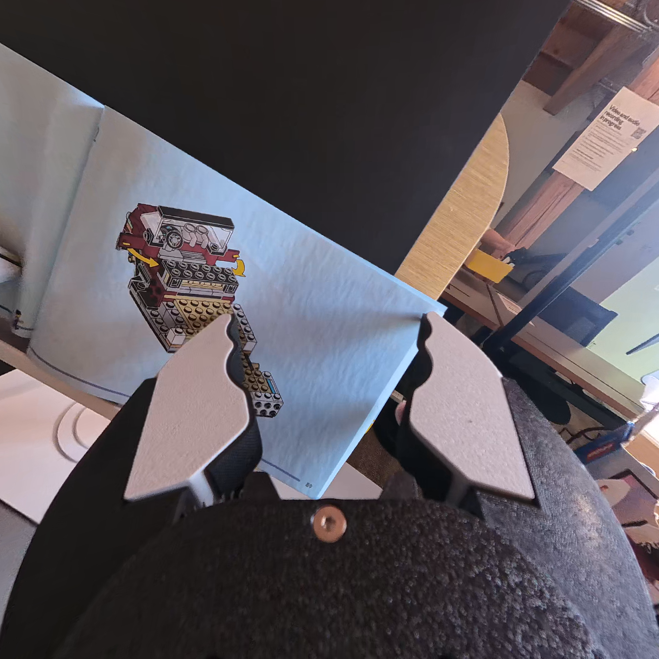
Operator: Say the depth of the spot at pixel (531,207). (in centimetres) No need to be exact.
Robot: 187 centimetres
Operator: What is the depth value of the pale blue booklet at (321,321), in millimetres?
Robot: 134 millimetres
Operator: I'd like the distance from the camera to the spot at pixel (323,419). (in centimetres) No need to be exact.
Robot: 15 centimetres
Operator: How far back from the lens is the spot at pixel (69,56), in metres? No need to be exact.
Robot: 0.12 metres
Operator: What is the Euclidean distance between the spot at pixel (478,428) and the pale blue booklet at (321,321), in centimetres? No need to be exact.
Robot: 8 centimetres
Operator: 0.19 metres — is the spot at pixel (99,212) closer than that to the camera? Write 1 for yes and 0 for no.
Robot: 1
